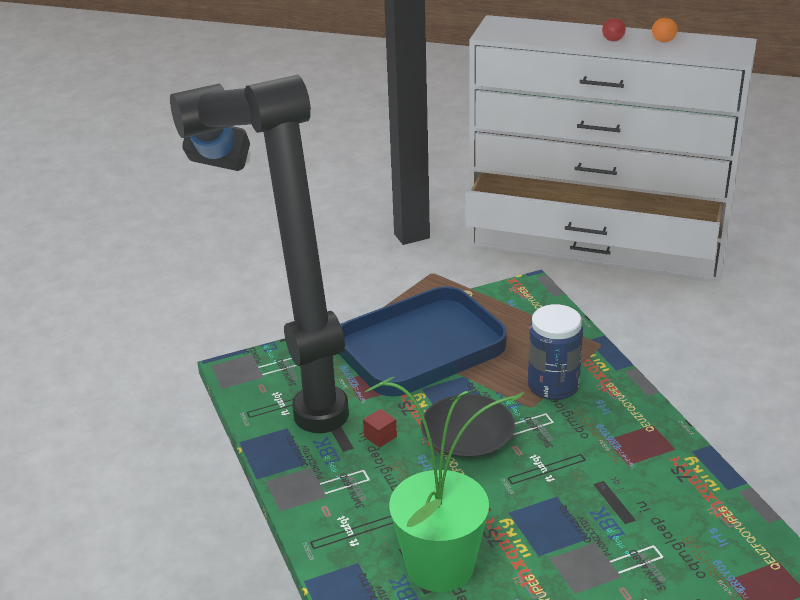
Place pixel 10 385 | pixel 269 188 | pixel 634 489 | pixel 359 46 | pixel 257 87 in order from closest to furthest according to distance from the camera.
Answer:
pixel 257 87 < pixel 634 489 < pixel 10 385 < pixel 269 188 < pixel 359 46

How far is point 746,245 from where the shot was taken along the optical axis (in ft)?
12.100

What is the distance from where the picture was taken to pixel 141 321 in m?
3.460

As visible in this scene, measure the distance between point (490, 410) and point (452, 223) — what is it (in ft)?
6.711

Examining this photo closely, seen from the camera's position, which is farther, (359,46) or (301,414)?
(359,46)

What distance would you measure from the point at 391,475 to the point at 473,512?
0.255 metres

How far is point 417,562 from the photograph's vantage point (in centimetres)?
154.3

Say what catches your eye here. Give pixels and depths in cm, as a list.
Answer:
- bowl [477, 434]: 182.6 cm
- tray [422, 340]: 203.0 cm

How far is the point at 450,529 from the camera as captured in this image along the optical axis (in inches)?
59.43

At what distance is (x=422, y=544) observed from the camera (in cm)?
150.7

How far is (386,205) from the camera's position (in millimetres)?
3963

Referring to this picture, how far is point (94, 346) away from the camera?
11.045 feet

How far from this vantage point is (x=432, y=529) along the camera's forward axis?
4.956 feet

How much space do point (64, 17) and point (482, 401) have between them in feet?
13.891

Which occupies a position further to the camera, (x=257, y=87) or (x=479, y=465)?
(x=479, y=465)

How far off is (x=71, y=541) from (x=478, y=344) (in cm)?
125.1

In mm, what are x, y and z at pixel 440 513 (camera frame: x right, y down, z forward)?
(52, 276, 1533)

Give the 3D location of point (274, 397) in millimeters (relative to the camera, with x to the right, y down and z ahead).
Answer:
(-203, 158, 1923)
